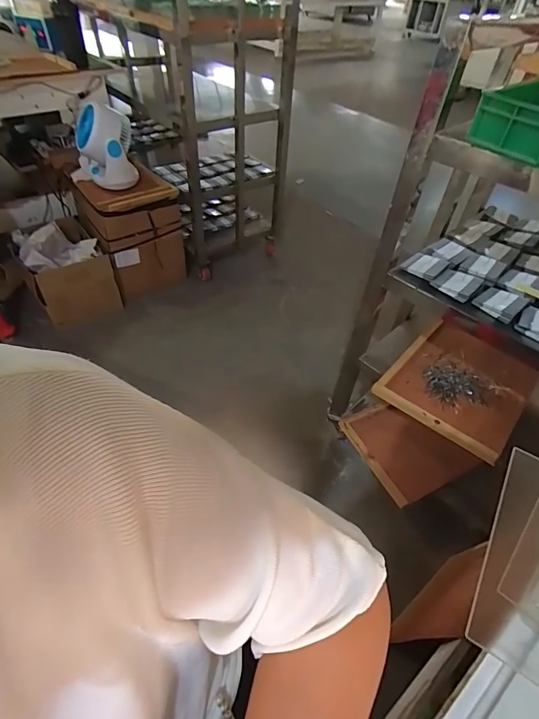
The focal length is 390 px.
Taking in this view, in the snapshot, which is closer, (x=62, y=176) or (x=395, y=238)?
(x=395, y=238)

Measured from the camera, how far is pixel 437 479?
106.2 centimetres

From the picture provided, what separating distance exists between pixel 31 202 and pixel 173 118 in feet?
2.470

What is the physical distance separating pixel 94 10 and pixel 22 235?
3.293 ft

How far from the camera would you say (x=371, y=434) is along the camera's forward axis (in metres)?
1.204

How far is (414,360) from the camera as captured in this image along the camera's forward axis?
1024 mm

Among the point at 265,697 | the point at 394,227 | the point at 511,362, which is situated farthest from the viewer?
the point at 511,362

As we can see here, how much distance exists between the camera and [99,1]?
65.19 inches

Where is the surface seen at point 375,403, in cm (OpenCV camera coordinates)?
(34.8, 14.4, 128.9)

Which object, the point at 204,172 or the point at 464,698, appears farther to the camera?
the point at 204,172

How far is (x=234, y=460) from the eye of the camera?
203 mm

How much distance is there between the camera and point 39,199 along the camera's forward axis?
5.723 feet

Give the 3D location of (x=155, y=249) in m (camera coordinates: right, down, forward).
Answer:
(-0.494, -0.476, 1.709)

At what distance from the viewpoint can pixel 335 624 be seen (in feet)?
0.770

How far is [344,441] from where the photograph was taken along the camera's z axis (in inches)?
51.93

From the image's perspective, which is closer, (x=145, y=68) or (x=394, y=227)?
(x=394, y=227)

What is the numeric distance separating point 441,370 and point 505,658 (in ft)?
2.573

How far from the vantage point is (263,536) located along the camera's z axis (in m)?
0.194

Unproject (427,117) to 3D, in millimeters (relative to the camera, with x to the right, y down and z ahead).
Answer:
(263, -404, 655)

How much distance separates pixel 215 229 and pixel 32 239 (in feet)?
2.693

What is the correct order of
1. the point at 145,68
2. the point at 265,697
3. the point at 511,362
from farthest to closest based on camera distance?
the point at 145,68
the point at 511,362
the point at 265,697

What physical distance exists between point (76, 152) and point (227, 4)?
81.3 centimetres

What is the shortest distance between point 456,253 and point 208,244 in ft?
3.960
